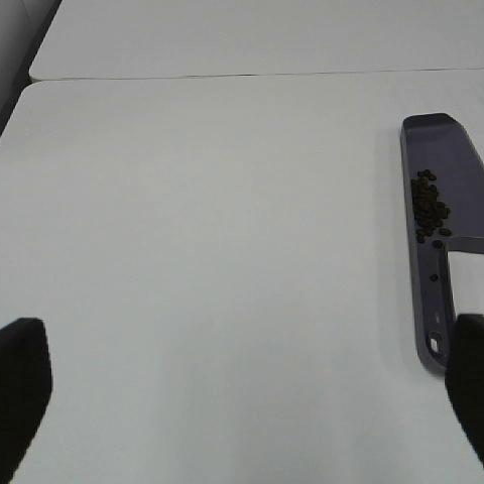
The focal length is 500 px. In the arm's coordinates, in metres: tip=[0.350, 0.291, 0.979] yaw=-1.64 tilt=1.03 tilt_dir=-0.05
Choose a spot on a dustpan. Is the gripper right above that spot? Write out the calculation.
Dustpan: at (463, 202)
Spot straight below the gripper: below the picture
Error right in the picture ≈ 0.211 m
Error up in the picture ≈ 0.268 m
Picture right, in the arm's axes = (cos(yaw), sin(yaw)) = (cos(-1.64), sin(-1.64)) = (-0.069, -0.998)
Picture up, in the arm's axes = (-sin(yaw), cos(yaw)) = (0.998, -0.069)
Move = error right × picture right + error up × picture up = 0.211 × (-0.069, -0.998) + 0.268 × (0.998, -0.069) = (0.253, -0.229) m
New position = tip + move = (0.350, 0.291) + (0.253, -0.229) = (0.603, 0.062) m
Distance to move = √(0.253² + (-0.229)²) = 0.341 m
Lined up (within 0.02 m)? 0.341 ≥ 0.02, so no
